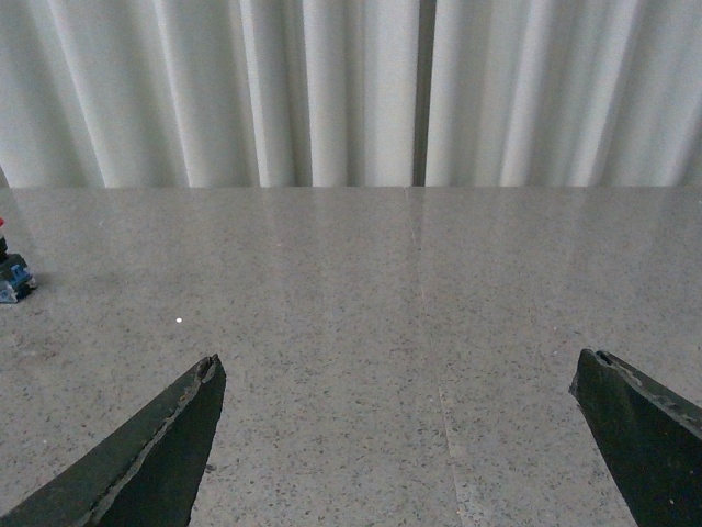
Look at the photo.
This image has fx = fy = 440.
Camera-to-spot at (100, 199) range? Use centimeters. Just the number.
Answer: 64.6
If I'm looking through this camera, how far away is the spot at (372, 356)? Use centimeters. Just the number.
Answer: 33.7
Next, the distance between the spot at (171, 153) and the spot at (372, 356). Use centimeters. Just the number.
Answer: 56.3
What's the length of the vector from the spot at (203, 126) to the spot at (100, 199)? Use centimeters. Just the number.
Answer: 18.8
